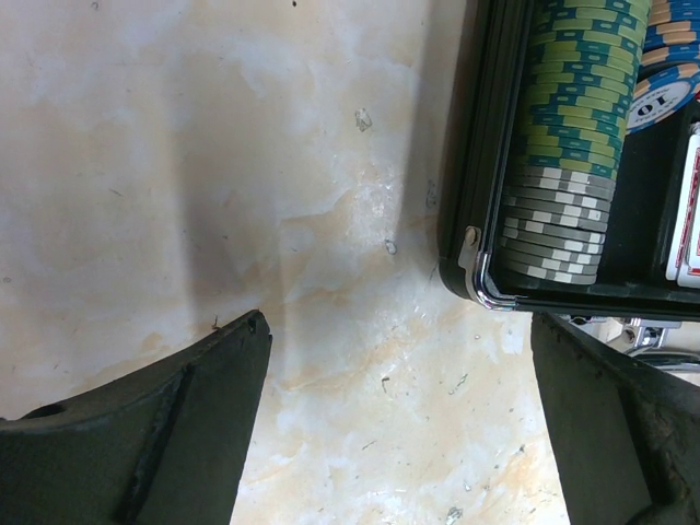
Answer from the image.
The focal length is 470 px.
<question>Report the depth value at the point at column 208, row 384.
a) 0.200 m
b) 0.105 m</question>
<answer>b</answer>
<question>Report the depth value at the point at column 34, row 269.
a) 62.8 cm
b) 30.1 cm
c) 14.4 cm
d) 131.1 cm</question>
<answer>c</answer>
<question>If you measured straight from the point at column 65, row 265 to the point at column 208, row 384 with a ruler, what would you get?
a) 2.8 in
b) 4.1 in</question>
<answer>a</answer>
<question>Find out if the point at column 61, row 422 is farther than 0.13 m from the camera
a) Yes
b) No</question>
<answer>b</answer>
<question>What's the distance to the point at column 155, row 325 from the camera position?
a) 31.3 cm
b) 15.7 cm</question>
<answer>b</answer>
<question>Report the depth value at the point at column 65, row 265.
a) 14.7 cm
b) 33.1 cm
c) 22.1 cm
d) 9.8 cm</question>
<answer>a</answer>
